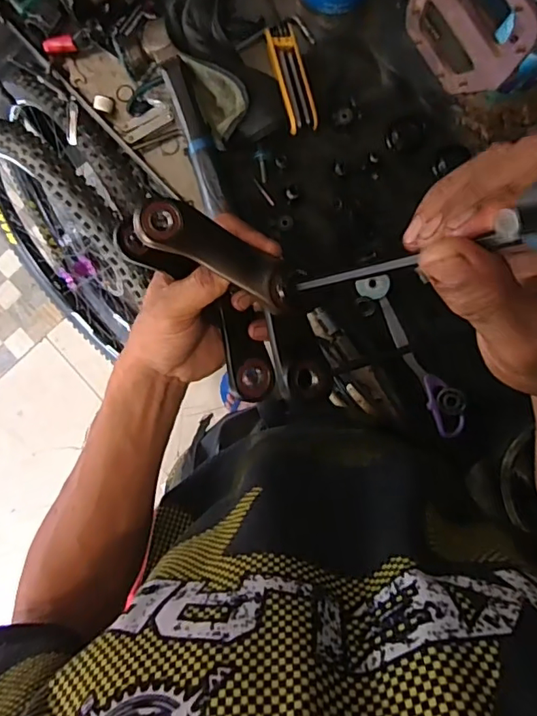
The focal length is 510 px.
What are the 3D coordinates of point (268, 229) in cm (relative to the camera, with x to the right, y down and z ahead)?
(-0.2, -15.5, 58.1)

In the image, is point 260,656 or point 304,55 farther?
point 304,55

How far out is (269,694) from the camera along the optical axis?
0.224 metres

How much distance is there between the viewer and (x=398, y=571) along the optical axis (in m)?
0.281

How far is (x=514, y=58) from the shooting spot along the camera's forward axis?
1.031ft

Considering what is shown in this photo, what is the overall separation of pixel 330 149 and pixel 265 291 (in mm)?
358

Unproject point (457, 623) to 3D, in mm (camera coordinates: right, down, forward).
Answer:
(80, 111, 244)

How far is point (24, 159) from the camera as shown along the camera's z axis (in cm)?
79.6

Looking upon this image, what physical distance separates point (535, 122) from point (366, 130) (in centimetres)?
19.4

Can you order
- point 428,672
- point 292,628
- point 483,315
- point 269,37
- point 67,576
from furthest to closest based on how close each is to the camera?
point 269,37 → point 67,576 → point 292,628 → point 428,672 → point 483,315

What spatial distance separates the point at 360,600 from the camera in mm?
280

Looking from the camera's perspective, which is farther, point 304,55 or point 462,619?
point 304,55

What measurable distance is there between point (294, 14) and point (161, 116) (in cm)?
21.2

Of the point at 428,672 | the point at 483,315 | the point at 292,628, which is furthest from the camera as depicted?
the point at 292,628

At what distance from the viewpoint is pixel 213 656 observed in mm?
242

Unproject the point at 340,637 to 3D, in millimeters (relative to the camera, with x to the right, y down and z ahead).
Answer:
(31, 124, 257)

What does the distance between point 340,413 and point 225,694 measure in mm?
398

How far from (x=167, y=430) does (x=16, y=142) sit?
665 millimetres

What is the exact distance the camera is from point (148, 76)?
57.6 cm

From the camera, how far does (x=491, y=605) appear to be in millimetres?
258

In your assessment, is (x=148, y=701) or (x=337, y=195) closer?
(x=148, y=701)

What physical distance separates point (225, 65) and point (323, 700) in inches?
22.15

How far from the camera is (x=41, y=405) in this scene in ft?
4.739
